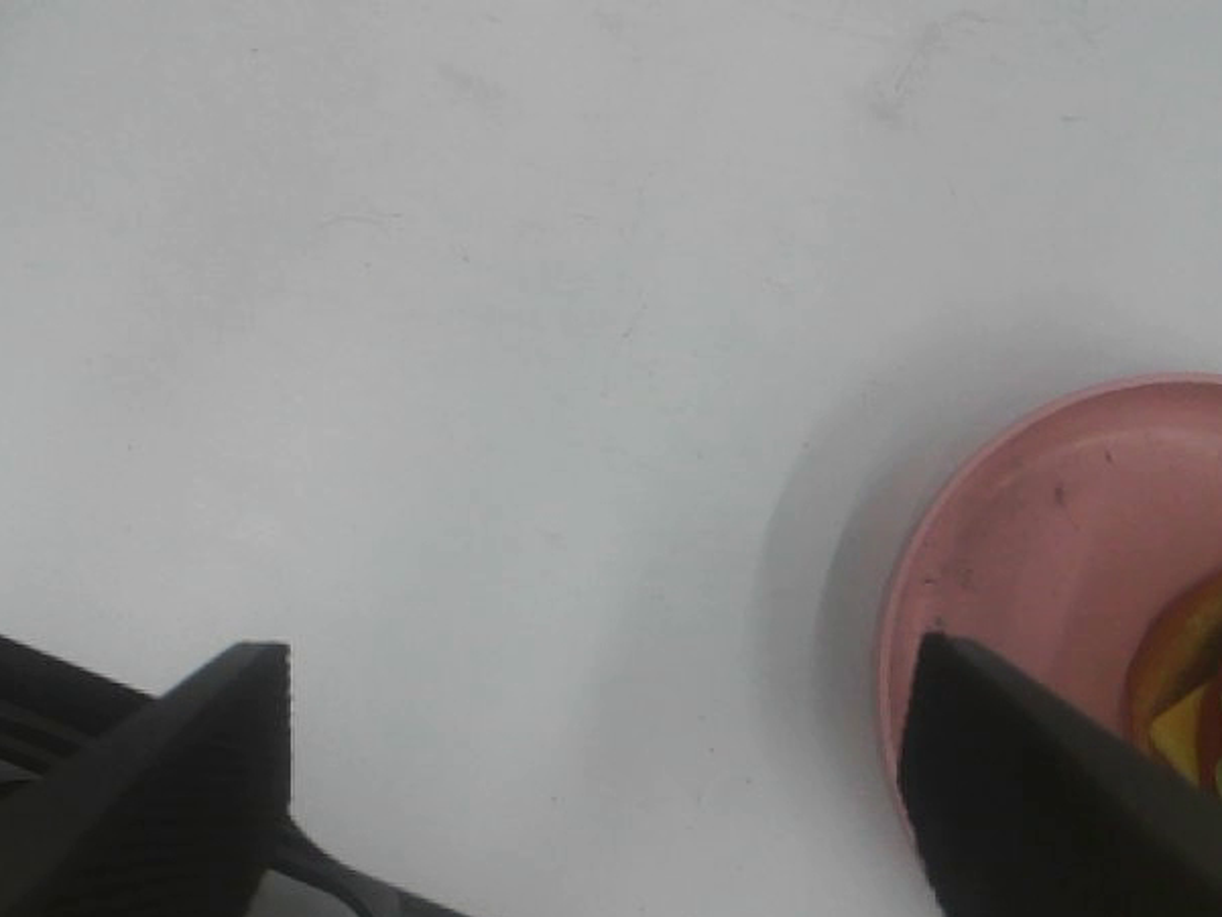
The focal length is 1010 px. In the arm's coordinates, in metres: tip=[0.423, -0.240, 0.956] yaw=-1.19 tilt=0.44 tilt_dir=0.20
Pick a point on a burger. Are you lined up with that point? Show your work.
Burger: pixel (1200, 702)
Spot straight below the gripper: (527, 592)
Offset right in the picture ≈ 0.185 m
Offset up in the picture ≈ -0.027 m
Picture right, in the arm's axes = (cos(yaw), sin(yaw)) = (cos(-1.19), sin(-1.19)) = (0.372, -0.928)
Picture up, in the arm's axes = (-sin(yaw), cos(yaw)) = (0.928, 0.372)
Move = offset right * picture right + offset up * picture up = 0.185 * (0.372, -0.928) + (-0.027) * (0.928, 0.372) = (0.044, -0.182) m
New position = tip + move = (0.423, -0.240) + (0.044, -0.182) = (0.467, -0.422) m
Length of the move = sqrt(0.044^2 + (-0.182)^2) = 0.187 m
Lined up (within 0.02 m)? 0.187 >= 0.02, so no
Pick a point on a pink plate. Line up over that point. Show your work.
Pink plate: pixel (1048, 552)
Spot straight below the gripper: (527, 592)
Offset right in the picture ≈ 0.169 m
Offset up in the picture ≈ 0.014 m
Picture right, in the arm's axes = (cos(yaw), sin(yaw)) = (cos(-1.19), sin(-1.19)) = (0.372, -0.928)
Picture up, in the arm's axes = (-sin(yaw), cos(yaw)) = (0.928, 0.372)
Move = offset right * picture right + offset up * picture up = 0.169 * (0.372, -0.928) + 0.014 * (0.928, 0.372) = (0.076, -0.152) m
New position = tip + move = (0.423, -0.240) + (0.076, -0.152) = (0.499, -0.392) m
Length of the move = sqrt(0.076^2 + (-0.152)^2) = 0.170 m
Lined up to begin with (within 0.02 m)? 0.170 >= 0.02, so no
